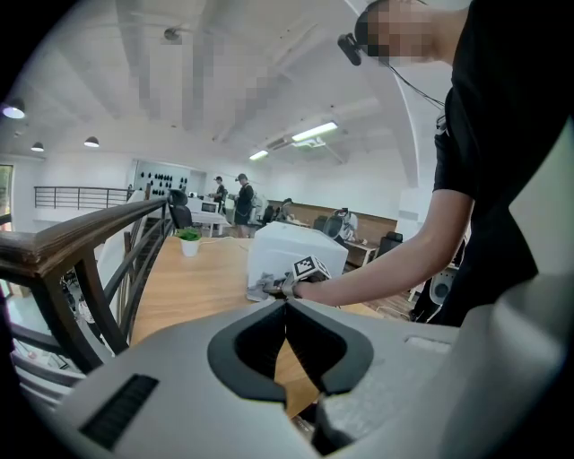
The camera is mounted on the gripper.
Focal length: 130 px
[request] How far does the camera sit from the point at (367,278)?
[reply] 8.8 inches
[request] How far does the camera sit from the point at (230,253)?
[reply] 34.5 inches
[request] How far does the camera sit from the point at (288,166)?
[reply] 203.4 inches
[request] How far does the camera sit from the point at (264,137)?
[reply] 158.6 inches
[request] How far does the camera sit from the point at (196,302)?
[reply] 15.5 inches
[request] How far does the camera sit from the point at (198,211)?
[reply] 90.2 inches
